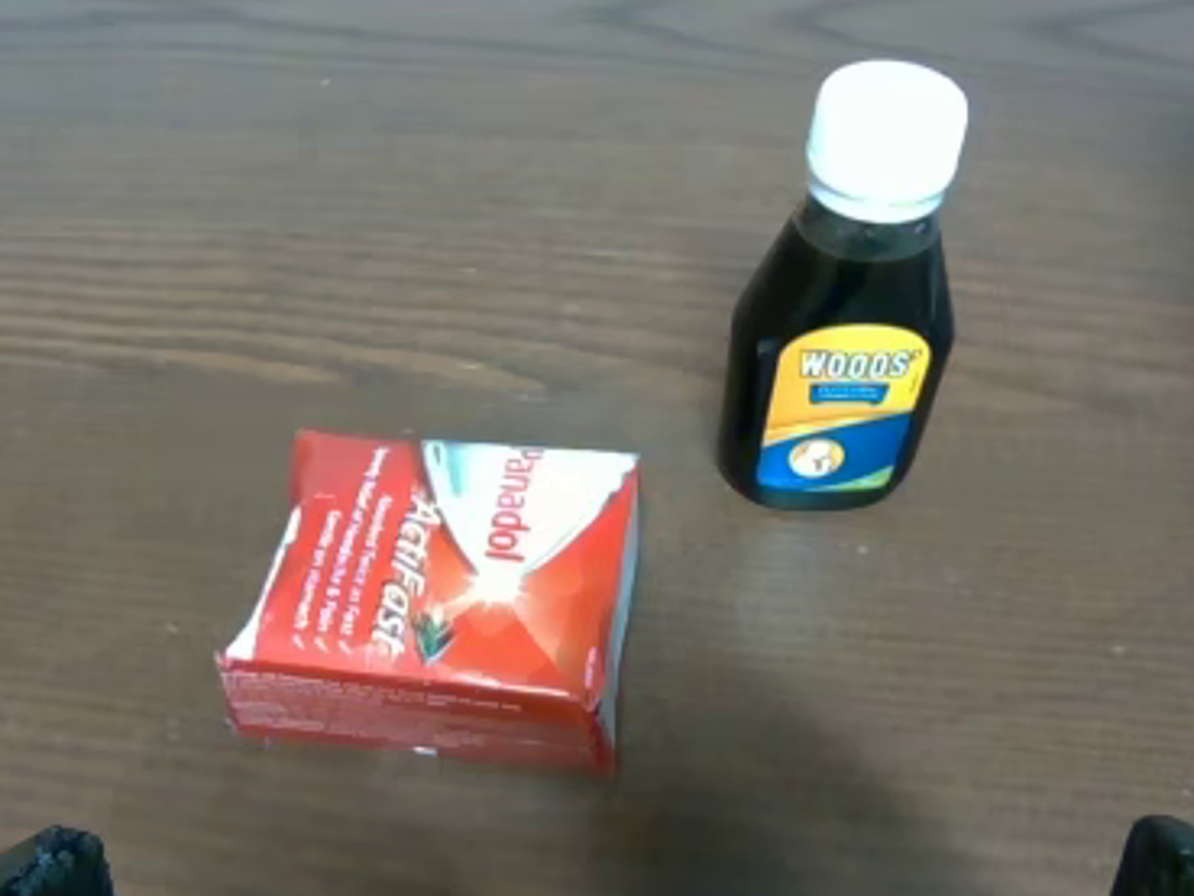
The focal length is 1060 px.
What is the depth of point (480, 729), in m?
0.225
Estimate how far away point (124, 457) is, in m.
0.298
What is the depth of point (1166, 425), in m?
0.304
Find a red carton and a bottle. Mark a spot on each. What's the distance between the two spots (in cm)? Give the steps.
Red carton: at (431, 635), depth: about 21.9 cm
Bottle: at (842, 325), depth: about 23.4 cm
Difference across the image: about 11.2 cm
Depth difference = 23.4 - 21.9 = 1.5 cm
Straight-line distance = sqrt(difference across the image^2 + depth difference^2) = sqrt(11.2^2 + 1.5^2) = 11.3 cm
